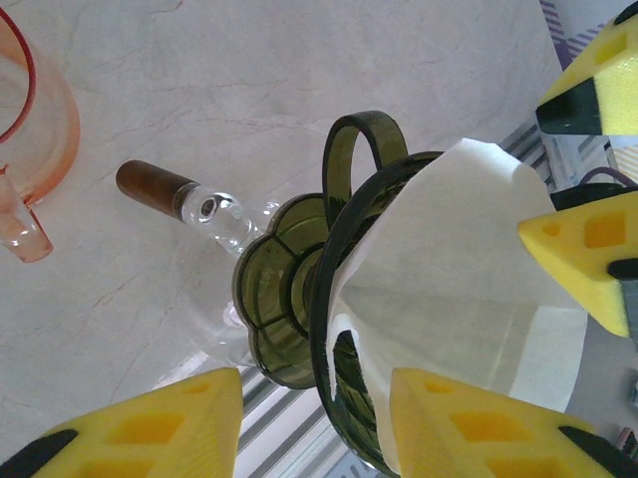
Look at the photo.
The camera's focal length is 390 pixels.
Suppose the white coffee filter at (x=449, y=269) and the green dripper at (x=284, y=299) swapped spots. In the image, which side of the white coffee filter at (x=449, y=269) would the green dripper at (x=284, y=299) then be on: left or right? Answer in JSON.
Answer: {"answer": "right"}
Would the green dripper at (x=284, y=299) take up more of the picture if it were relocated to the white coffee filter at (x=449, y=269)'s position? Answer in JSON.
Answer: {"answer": "yes"}
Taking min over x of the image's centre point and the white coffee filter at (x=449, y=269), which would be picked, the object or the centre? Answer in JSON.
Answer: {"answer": "the centre"}
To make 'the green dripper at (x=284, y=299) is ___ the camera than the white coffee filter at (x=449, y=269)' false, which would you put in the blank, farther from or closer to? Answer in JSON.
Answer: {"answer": "closer to"}
